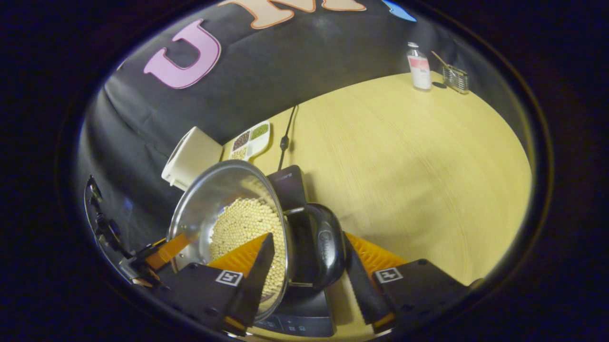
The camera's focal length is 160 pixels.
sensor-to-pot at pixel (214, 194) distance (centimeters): 24.7
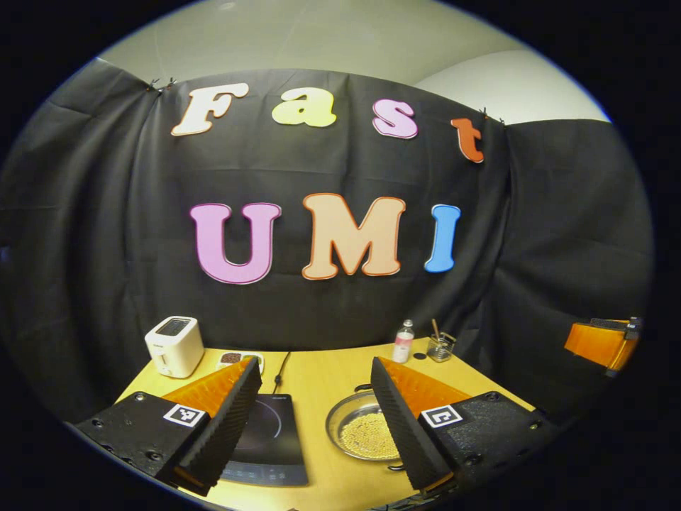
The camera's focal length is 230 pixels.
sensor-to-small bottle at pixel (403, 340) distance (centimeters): 67.9
